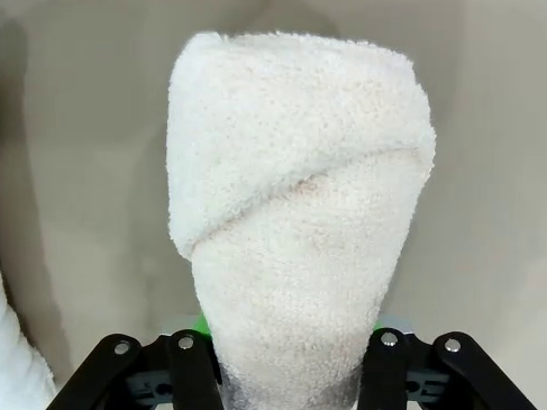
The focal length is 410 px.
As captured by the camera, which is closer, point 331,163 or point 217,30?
point 331,163

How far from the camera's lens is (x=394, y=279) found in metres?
0.17

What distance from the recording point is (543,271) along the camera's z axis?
16.6 cm

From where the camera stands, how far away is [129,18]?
152 mm

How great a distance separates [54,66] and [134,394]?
0.470 feet

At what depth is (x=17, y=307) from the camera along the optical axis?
0.678 ft

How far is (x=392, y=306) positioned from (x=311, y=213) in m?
0.11

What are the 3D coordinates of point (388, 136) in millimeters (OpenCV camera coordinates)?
(25, -15, 87)

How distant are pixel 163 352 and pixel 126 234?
8.7cm

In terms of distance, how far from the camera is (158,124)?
0.540 ft

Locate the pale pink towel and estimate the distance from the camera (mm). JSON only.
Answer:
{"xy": [300, 207], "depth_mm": 91}

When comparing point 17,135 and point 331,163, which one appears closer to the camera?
point 331,163

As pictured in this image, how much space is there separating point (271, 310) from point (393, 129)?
0.05 meters

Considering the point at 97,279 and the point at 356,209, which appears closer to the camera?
the point at 356,209

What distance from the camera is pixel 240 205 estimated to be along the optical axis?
92mm

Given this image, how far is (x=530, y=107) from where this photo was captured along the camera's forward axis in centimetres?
14.4

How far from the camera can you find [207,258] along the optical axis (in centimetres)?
10.1

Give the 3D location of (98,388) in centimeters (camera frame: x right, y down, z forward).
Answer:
(-4.4, 4.5, 8.8)
